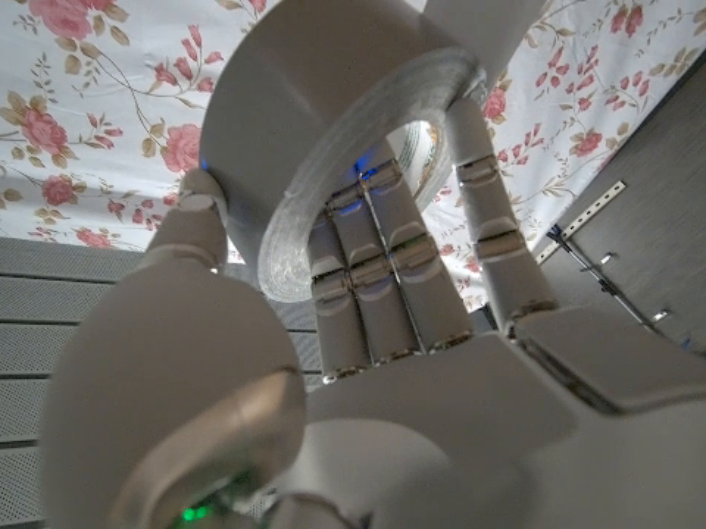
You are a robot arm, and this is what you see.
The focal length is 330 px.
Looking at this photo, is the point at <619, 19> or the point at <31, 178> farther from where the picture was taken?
The point at <619, 19>
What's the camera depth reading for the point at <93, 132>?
452 millimeters
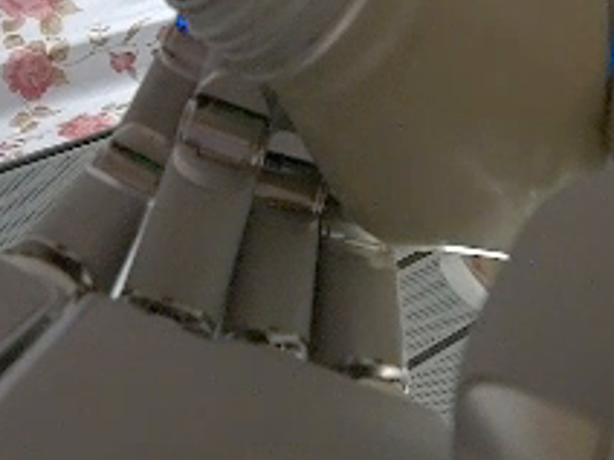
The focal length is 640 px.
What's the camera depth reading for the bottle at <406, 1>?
94 millimeters
